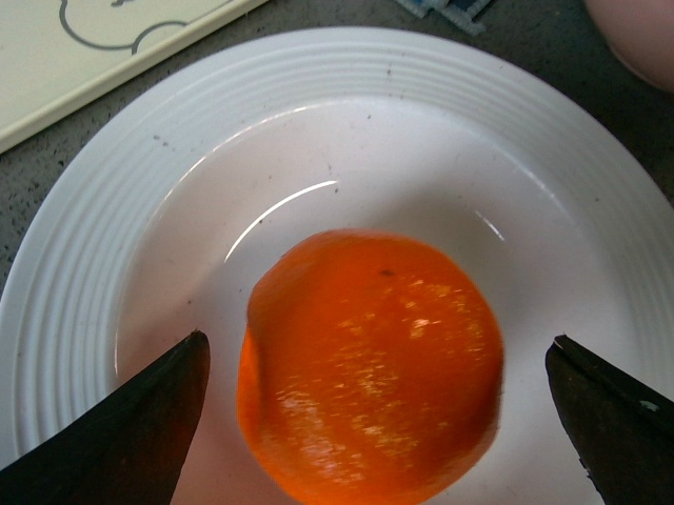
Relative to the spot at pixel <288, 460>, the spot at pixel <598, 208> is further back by 6 cm.
